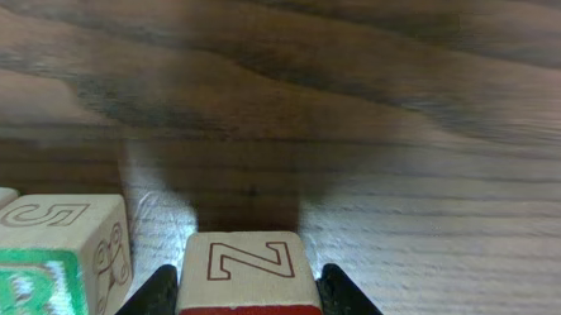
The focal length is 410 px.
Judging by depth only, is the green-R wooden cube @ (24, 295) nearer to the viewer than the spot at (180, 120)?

Yep

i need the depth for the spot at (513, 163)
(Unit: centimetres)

11.4

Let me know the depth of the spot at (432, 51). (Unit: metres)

0.104

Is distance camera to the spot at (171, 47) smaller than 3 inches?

Nope

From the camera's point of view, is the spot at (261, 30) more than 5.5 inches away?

Nope

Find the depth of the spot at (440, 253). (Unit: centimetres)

12.0

